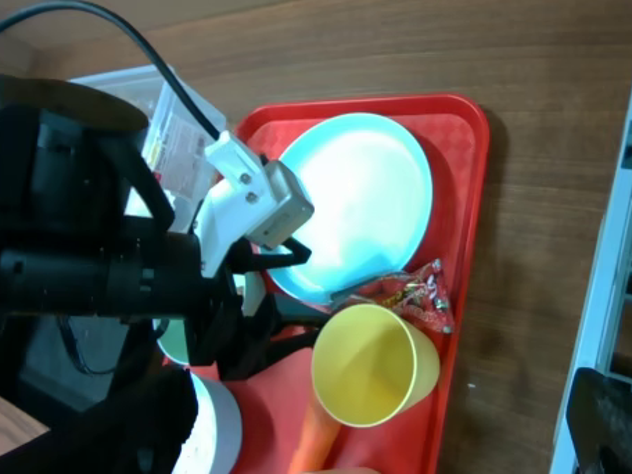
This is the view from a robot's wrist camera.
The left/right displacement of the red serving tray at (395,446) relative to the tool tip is 1.4 cm to the right.
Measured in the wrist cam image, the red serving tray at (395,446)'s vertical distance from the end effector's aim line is 23.1 cm down.
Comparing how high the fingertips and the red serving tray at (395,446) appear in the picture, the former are higher.
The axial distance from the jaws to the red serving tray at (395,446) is 17.3 cm.
